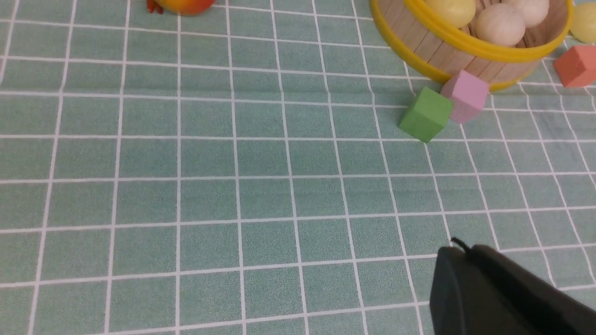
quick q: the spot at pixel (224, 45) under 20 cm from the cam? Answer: No.
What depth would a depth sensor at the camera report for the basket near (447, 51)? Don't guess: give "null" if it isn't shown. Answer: 43.1 cm.
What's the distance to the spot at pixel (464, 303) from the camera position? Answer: 8.8 cm.
